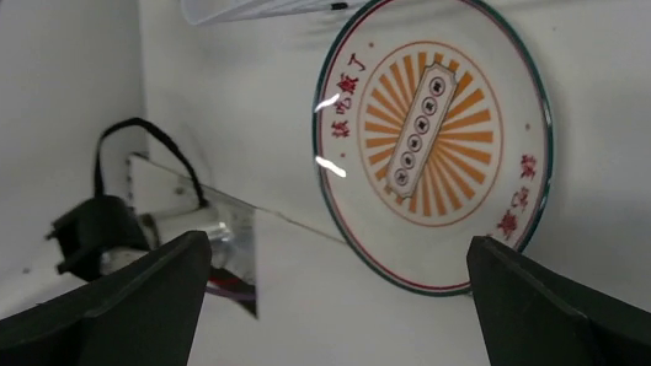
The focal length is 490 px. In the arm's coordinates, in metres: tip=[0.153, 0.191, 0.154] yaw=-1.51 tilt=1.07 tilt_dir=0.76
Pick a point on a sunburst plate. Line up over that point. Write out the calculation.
Sunburst plate: pixel (435, 136)
Going straight down, the gripper lands at: (572, 187)
Offset right in the image: about -0.091 m
Offset up in the image: about 0.024 m
Image right, in the arm's axes = (cos(yaw), sin(yaw)) = (cos(-1.51), sin(-1.51)) = (0.061, -0.998)
Image up, in the arm's axes = (-sin(yaw), cos(yaw)) = (0.998, 0.061)
Move = offset right * image right + offset up * image up = -0.091 * (0.061, -0.998) + 0.024 * (0.998, 0.061) = (0.018, 0.092) m
Target = tip + move = (0.153, 0.191) + (0.018, 0.092) = (0.171, 0.283) m
Length of the move = sqrt(0.018^2 + 0.092^2) = 0.094 m
Already lined up (within 0.02 m)? 0.094 >= 0.02, so no
